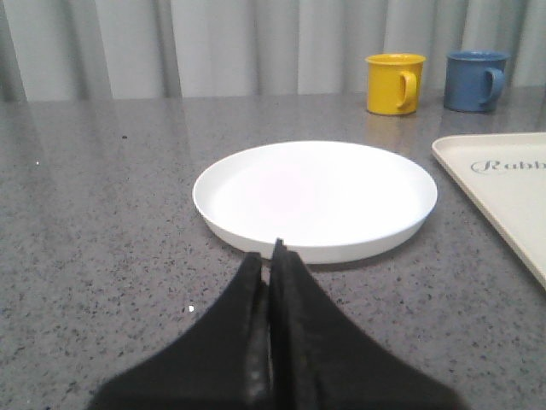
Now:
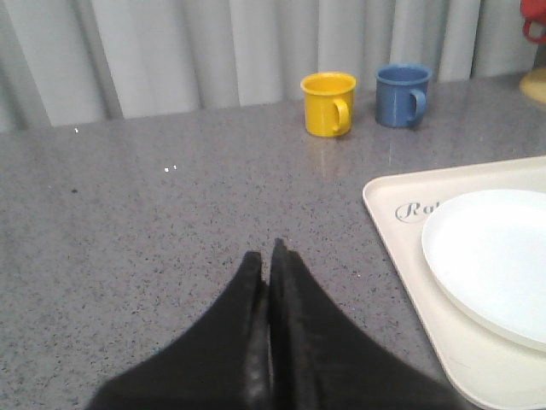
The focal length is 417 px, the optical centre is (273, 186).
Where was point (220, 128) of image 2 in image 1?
[276, 107]
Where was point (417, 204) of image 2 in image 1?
[497, 162]
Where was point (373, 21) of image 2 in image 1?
[444, 15]
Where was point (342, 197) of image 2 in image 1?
[407, 154]
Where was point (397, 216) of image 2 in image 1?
[474, 169]
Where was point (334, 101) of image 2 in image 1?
[402, 72]
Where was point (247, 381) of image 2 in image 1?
on the gripper
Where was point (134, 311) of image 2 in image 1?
[170, 219]
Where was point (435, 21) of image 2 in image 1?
[511, 20]
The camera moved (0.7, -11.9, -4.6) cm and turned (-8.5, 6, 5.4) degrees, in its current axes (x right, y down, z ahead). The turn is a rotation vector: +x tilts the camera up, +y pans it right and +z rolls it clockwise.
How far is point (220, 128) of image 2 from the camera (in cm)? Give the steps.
Same point in image 1: (276, 107)
Lens distortion: small
Without the rotation = (276, 107) rotated by (8.5, -6, -5.4) degrees = (221, 42)
Shift in y = 42 − 128 = -86 px
Pixels from centre = 42 − 186 = -144 px
Depth = (focal length × move down − pixels from centre × move ahead) ÷ shift = (417 × (-11.9) − (-144) × (-4.6)) ÷ (-86) = (-4962.3 − 662.4) ÷ (-86) = -5624.7 ÷ (-86) = 65.4 cm
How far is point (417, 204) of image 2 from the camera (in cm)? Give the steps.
Same point in image 1: (497, 162)
Lens distortion: small
Without the rotation = (497, 162) rotated by (8.5, -6, -5.4) degrees = (442, 83)
Shift in y = 83 − 204 = -121 px
Pixels from centre = 83 − 186 = -103 px
Depth = (focal length × move down − pixels from centre × move ahead) ÷ shift = (417 × (-11.9) − (-103) × (-4.6)) ÷ (-121) = (-4962.3 − 473.8) ÷ (-121) = -5436.1 ÷ (-121) = 44.9 cm
